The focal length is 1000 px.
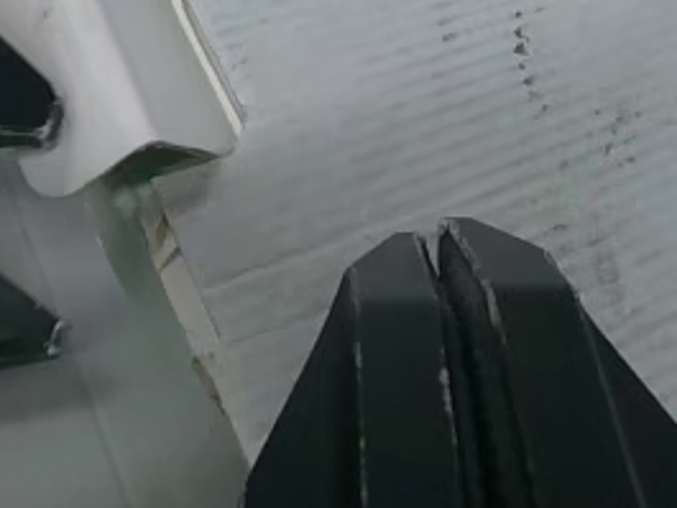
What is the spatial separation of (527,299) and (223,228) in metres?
0.042

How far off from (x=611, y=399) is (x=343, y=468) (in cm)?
2.0

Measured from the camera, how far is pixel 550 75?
12.2 cm

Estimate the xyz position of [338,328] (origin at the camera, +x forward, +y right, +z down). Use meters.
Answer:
(0.081, 0.000, 0.006)

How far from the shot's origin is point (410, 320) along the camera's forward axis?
0.255ft

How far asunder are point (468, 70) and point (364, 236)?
27mm

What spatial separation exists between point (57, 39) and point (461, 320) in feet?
0.196

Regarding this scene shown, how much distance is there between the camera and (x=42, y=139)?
11.0 cm

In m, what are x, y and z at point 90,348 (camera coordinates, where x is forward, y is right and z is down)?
(0.184, -0.045, 0.017)

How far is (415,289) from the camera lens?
0.276 ft

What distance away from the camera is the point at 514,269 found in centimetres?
8.6

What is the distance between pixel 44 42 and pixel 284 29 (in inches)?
1.10

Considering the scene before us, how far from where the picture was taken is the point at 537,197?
0.375 feet

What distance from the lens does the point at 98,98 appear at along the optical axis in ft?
0.355

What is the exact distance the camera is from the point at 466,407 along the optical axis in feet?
0.239

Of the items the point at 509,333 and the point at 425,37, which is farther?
the point at 425,37

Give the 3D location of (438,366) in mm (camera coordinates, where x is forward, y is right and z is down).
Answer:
(73, 7, 8)

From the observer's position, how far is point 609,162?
0.118m
